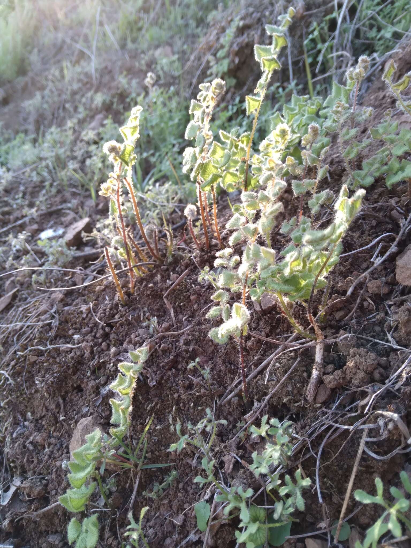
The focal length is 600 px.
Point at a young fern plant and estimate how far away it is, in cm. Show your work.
Location: (115, 193)
Endpoints: (123, 302), (131, 109)
Span in pixels = sqrt((131 - 123)^2 + (302 - 109)^2) = 193 px
True span ≈ 13.8 cm
Distance = focal length * true span / span in pixels = 600 * 13.8 / 193 = 42.9 cm
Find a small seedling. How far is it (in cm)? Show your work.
Location: (198, 435)
Endpoints: (168, 450), (225, 420)
Span in pixels = sqrt((225 - 168)^2 + (450 - 420)^2) = 64 px
True span ≈ 4.0 cm
Distance = focal length * true span / span in pixels = 600 * 4.0 / 64 = 37.5 cm
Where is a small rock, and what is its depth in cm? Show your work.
Location: (83, 432)
Endpoints: (70, 460), (95, 415)
Span in pixels = sqrt((95 - 70)^2 + (460 - 415)^2) = 51 px
True span ≈ 3.5 cm
Distance = focal length * true span / span in pixels = 600 * 3.5 / 51 = 41.2 cm
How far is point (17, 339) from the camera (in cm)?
50.0
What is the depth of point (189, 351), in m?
0.420
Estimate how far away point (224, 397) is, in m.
0.390
